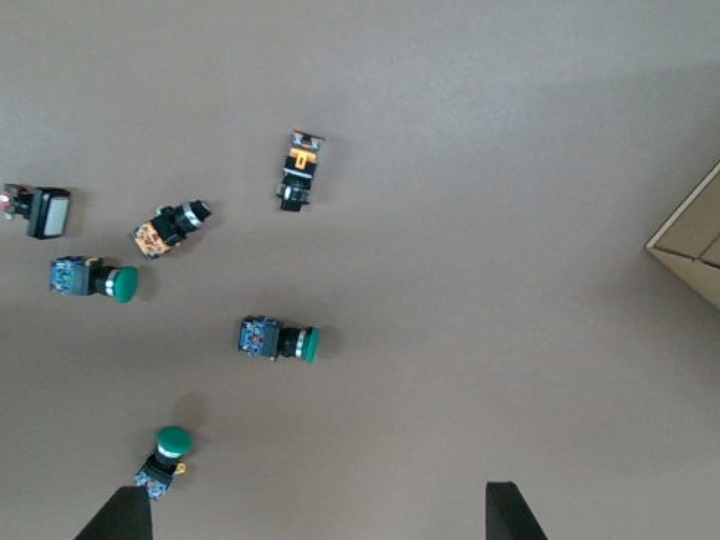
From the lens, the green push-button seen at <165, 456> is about 24 inches away.
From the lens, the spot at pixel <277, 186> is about 23 inches away.
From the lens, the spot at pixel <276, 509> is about 26 inches away.
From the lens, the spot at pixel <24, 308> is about 24 inches away.
